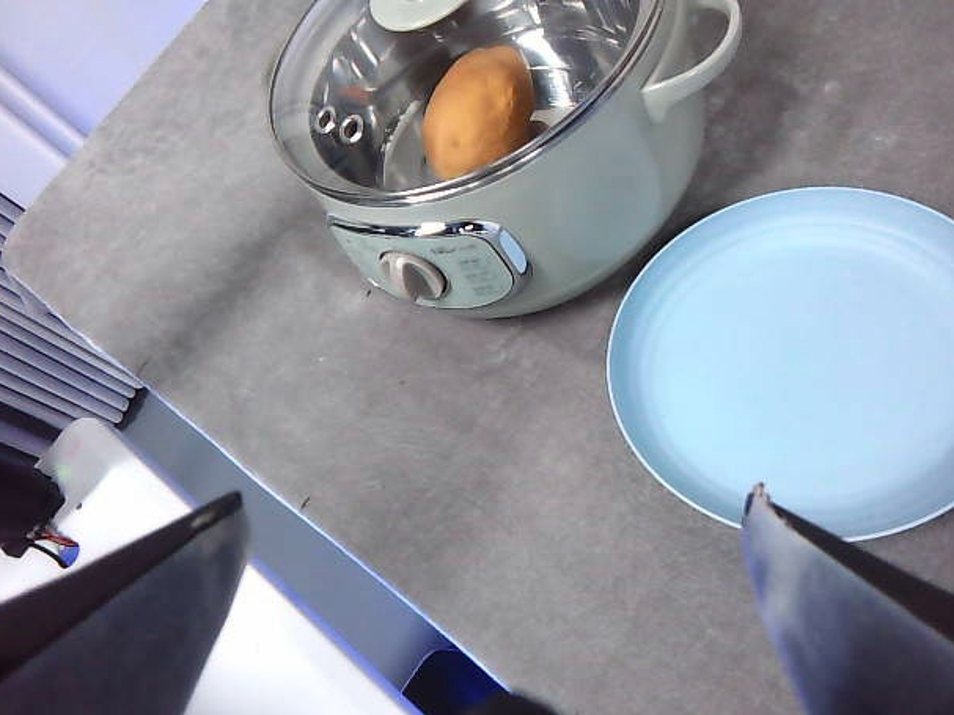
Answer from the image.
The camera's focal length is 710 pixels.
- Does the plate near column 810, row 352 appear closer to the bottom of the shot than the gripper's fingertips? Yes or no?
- No.
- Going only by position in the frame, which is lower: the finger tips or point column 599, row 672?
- In the frame, point column 599, row 672 appears lower than the finger tips.
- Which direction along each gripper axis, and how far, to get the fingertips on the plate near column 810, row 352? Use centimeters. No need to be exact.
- Move the gripper 17 cm right, 5 cm down and 24 cm forward.
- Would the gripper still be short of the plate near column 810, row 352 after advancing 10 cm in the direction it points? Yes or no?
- yes
